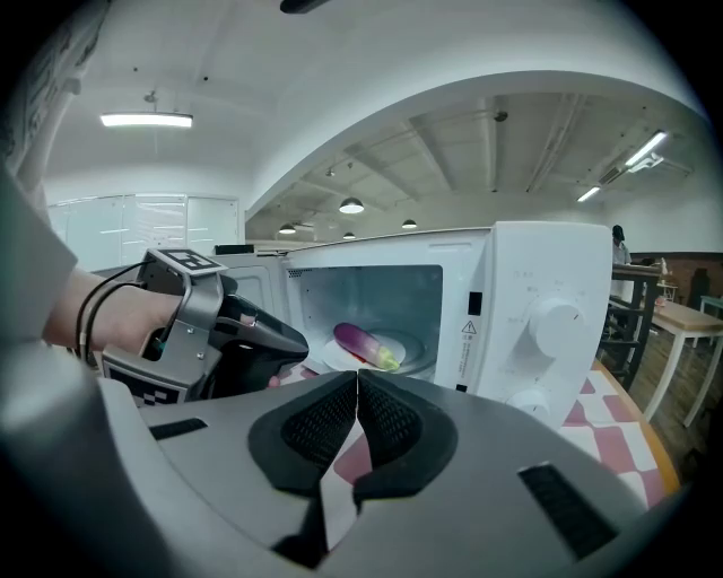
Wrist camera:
### Which of point (216,321) and the purple eggplant at (364,342) is the camera farther from? Answer in a sentence.
The purple eggplant at (364,342), it's more distant.

### What's the distance from my viewpoint to the white plate at (340,358) in mm? A rough figure will do. Answer in a sentence.
Its depth is about 292 mm.

### Check which of point (446,334) and point (336,184) is farther from the camera. Tell me briefly.
Point (336,184).

### Point (241,209) — depth in mm? A rough figure will do. Tell me briefly.
Estimated at 2651 mm.

### Are the camera and point (443,134) more than 1200 mm apart? Reply YES or NO.
YES

### Along the viewing direction, how far away is point (253,340) in mm? A rough figure will do. Tell me briefly.
Roughly 139 mm.

### Does point (225,186) lie beyond 1000 mm of the camera? Reply YES or NO.
YES

